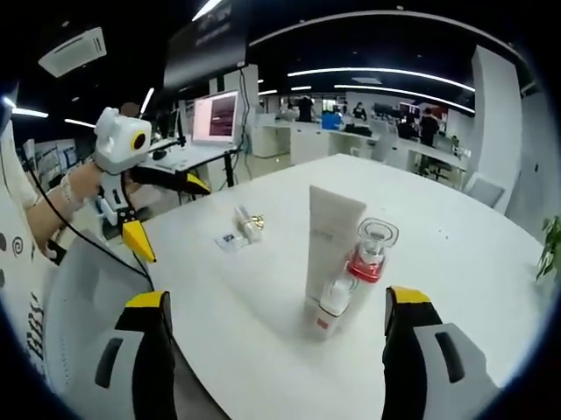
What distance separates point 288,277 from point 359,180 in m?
0.573

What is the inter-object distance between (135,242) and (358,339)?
0.304 meters

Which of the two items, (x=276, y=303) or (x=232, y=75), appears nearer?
(x=276, y=303)

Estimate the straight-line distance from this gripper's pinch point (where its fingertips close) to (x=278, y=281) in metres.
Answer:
0.192

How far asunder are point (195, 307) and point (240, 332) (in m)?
0.091

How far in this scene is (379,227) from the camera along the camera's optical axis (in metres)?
0.156

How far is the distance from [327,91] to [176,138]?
4.841 m

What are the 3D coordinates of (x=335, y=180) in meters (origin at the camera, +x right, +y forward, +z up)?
(0.231, 0.712, 0.120)

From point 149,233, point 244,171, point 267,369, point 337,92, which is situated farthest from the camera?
point 337,92

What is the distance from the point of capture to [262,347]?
0.657 ft

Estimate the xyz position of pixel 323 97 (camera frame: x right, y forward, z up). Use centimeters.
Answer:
(131.8, 455.7, 328.9)

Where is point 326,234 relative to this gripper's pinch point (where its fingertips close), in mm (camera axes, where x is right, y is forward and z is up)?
(39, 59, 31)

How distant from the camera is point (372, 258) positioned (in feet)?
0.508

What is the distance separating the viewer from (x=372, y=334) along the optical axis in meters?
0.199

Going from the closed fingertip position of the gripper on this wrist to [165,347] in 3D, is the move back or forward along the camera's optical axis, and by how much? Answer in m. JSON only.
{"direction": "back", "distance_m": 0.076}

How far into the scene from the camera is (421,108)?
10.013ft

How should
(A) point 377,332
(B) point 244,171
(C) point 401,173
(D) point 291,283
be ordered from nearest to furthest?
(A) point 377,332, (D) point 291,283, (C) point 401,173, (B) point 244,171

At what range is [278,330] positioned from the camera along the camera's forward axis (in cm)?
22.5

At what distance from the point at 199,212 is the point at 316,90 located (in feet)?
17.981

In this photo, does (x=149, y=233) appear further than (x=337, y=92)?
No

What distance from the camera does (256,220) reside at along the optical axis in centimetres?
47.3

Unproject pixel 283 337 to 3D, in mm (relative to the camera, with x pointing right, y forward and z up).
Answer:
(8, 214, -176)

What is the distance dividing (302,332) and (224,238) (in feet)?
0.891

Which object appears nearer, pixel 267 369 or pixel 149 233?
pixel 267 369

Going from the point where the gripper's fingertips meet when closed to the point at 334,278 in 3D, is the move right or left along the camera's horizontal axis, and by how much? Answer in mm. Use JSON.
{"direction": "right", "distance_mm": 45}

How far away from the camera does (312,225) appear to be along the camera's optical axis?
0.642 ft

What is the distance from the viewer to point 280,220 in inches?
18.63
